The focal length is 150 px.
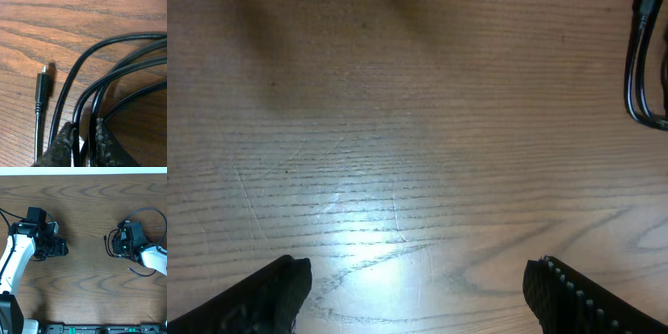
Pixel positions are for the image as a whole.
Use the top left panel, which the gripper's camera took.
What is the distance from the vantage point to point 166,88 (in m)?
0.09

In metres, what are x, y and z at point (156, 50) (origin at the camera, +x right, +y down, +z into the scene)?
(0.046, -0.021, 0.095)

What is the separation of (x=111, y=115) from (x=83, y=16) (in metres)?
0.08

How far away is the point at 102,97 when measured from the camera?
0.334ft

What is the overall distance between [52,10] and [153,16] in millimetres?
78

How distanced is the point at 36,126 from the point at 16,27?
0.301 feet

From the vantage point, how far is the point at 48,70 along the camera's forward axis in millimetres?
120

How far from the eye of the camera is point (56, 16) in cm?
12.3

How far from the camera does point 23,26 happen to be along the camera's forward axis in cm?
13.4

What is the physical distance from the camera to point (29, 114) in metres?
0.12

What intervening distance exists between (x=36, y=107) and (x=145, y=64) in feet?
0.27

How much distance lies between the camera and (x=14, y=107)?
129 millimetres

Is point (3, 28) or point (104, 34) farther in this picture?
point (3, 28)

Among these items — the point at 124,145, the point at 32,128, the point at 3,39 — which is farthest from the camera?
the point at 3,39

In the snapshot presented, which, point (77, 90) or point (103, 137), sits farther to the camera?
point (77, 90)

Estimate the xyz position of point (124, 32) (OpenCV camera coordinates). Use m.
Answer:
(0.028, -0.035, 0.103)

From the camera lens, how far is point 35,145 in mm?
115

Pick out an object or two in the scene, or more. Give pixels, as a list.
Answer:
- black cable (42, 90)
